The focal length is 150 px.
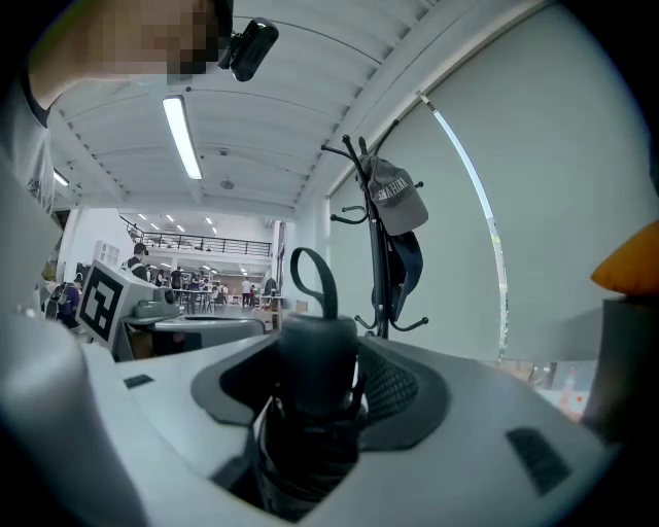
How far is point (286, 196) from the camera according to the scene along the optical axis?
110.04 inches

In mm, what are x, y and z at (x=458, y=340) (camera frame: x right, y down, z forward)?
(713, 408, 622)

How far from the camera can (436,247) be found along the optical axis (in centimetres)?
81.6

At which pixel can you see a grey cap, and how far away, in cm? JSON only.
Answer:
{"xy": [399, 203], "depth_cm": 34.6}

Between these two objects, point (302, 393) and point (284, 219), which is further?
point (284, 219)

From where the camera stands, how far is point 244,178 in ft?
7.19

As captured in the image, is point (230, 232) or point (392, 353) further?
point (230, 232)

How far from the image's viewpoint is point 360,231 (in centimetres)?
151.9

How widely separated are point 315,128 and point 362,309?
6.771 feet

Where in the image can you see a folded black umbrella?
[314, 413]

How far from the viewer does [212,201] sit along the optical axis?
2518 mm

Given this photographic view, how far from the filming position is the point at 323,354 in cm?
8.4

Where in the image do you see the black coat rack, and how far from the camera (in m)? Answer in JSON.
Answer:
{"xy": [380, 267], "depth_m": 0.410}

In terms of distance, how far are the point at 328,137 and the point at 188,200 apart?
2.77m

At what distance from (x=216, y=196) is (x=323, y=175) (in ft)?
7.02

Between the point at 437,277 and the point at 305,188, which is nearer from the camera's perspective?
the point at 437,277

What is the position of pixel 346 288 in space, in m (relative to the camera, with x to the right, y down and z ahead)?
(0.245, 0.280, 1.680)

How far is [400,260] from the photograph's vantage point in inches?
16.47

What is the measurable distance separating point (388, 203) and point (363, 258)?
1.12 m

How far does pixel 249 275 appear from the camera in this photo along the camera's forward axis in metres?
3.52
